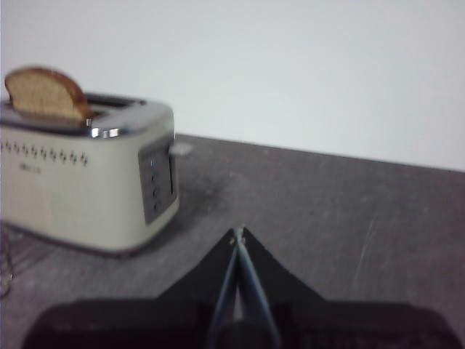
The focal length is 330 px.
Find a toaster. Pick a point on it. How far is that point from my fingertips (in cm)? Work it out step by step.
Where the fingertips would meet: at (240, 252), depth ~ 12.3 cm
Toaster: at (91, 183), depth ~ 37.1 cm
Ahead = object depth - fingertip depth = 37.1 - 12.3 = 24.8 cm
Right of the fingertips ~ -16.7 cm
Down from the fingertips ~ -1.8 cm
Total distance = sqrt(ahead**2 + right**2 + down**2) = sqrt(24.8**2 + (-16.7)**2 + (-1.8)**2) = 30.0 cm
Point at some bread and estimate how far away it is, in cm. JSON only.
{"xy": [41, 91], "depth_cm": 37.4}
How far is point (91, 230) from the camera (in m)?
0.403
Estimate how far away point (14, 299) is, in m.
0.362
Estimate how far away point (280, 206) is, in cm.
55.8
